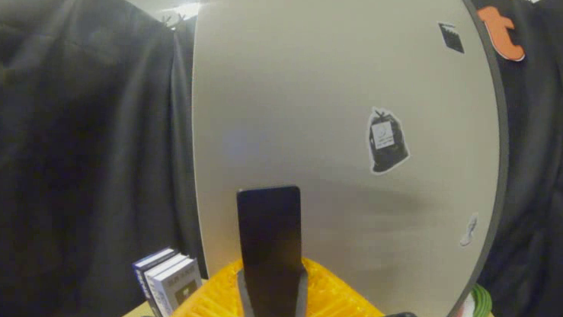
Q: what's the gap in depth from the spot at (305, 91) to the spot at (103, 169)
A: 50.4 cm
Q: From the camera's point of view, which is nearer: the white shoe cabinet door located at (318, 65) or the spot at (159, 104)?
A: the white shoe cabinet door located at (318, 65)
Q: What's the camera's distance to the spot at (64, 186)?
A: 52.4 cm
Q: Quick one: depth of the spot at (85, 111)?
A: 60.7 cm
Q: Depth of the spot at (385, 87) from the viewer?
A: 17.0 cm
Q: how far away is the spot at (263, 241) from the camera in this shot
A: 12.9 cm
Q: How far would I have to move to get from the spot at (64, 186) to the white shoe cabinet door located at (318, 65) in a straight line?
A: 77.7 cm
